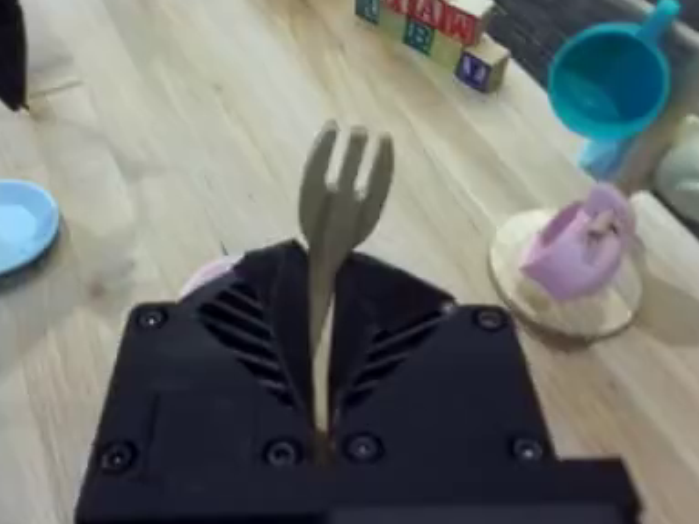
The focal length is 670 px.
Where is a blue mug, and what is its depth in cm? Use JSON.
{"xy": [606, 72], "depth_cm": 34.6}
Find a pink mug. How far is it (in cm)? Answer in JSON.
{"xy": [572, 245], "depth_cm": 35.8}
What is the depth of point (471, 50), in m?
0.56
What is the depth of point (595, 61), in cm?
34.2
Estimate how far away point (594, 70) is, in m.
0.35
